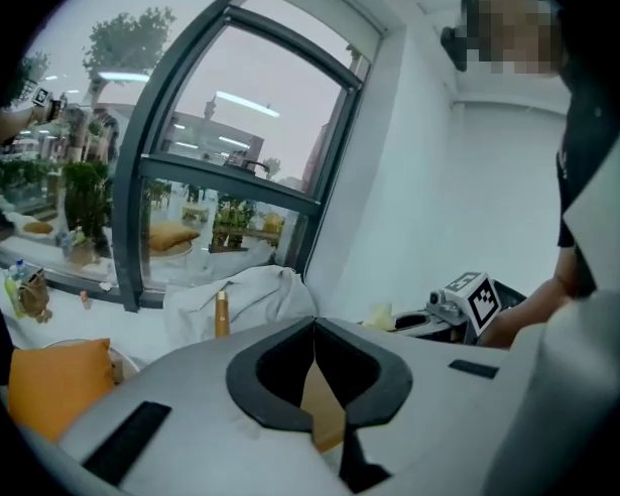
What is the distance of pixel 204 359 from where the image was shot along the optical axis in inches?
2.01

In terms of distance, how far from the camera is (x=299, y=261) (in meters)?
0.933

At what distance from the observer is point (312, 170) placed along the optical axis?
2.518 ft

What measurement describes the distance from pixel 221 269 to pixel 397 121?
3.877ft

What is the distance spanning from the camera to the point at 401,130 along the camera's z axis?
488mm

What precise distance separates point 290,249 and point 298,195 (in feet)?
1.374

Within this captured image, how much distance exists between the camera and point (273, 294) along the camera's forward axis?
0.684 metres

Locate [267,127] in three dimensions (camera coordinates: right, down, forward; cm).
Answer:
(-19.3, -55.1, 57.3)

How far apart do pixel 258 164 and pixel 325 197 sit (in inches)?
14.83

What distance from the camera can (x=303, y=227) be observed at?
93.5cm

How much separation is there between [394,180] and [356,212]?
0.211m

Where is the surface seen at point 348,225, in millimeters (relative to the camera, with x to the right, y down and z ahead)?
(178, -106, 692)

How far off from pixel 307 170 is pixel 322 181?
0.314ft

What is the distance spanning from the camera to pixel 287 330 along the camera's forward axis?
0.280 feet

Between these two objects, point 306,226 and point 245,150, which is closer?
point 245,150

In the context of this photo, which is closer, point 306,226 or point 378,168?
point 378,168

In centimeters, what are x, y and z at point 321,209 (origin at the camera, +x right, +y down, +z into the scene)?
(6.1, -21.3, 81.7)

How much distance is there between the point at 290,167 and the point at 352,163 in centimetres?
30.9

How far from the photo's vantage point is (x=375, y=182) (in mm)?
604

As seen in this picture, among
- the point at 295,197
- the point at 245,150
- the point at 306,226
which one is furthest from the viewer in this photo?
the point at 306,226

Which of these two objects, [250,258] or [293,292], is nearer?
[293,292]

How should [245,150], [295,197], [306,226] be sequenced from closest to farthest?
[245,150]
[295,197]
[306,226]

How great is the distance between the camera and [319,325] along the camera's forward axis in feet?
0.315
